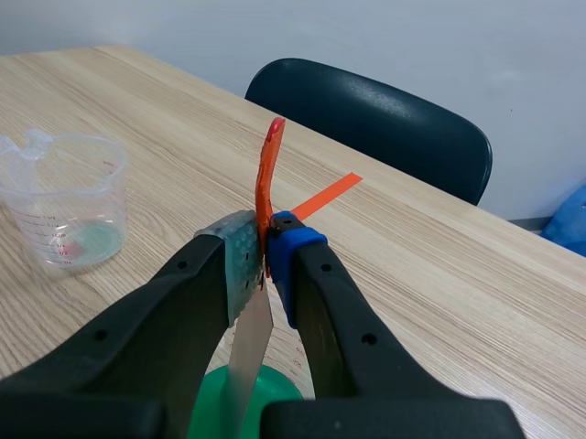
In camera coordinates, pixel [278, 268] has a depth of eleven centimetres.
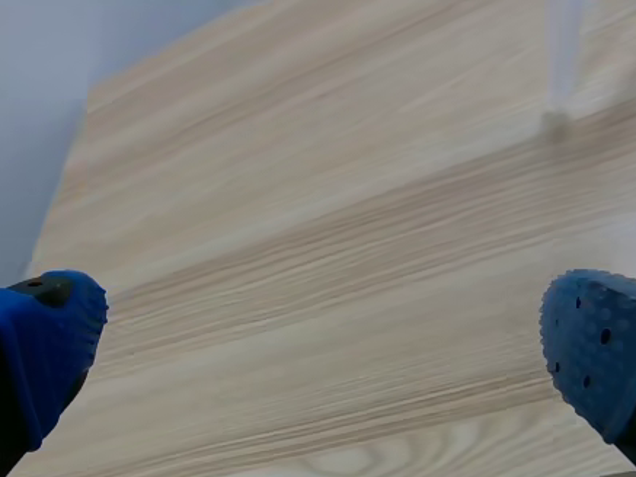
In camera coordinates, pixel [96, 29] has a depth of seventy-three centimetres.
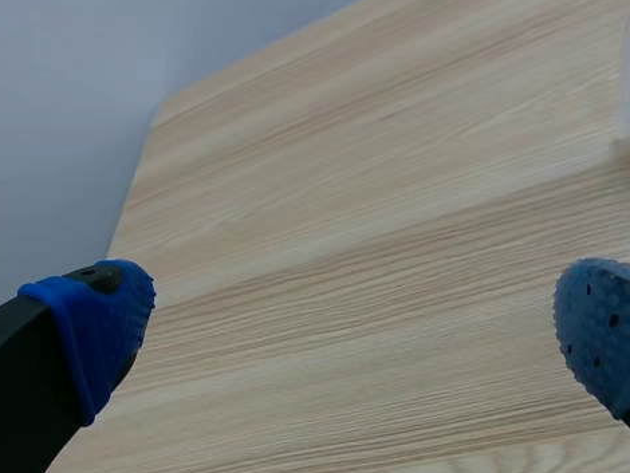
In camera coordinates, pixel [401, 22] has a depth of fifty-five centimetres.
